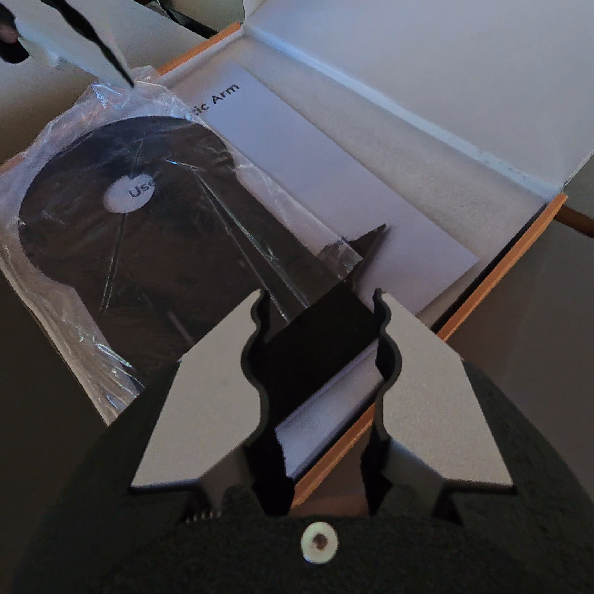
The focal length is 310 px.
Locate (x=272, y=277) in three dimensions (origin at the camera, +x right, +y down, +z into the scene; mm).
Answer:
(-14, -11, 204)

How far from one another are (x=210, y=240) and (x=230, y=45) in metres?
0.224

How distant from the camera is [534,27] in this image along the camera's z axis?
0.767 feet

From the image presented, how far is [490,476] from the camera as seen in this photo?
0.183ft

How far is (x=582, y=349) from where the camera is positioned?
221 millimetres

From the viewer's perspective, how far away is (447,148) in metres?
0.231

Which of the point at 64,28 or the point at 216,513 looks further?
the point at 64,28

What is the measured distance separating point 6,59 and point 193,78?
13.1cm

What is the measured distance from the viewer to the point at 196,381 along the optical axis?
0.087 m

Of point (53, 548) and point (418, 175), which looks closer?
point (53, 548)

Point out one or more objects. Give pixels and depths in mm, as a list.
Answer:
- booklet (316, 180): 236 mm

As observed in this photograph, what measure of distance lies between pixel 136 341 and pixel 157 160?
0.151 meters

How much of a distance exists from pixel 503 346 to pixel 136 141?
1.107ft

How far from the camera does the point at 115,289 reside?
8.54 inches

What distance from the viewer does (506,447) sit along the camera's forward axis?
0.061m

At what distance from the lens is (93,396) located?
0.181 m

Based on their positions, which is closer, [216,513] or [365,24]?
[216,513]

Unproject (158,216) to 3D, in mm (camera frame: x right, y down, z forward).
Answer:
(-96, -54, 241)
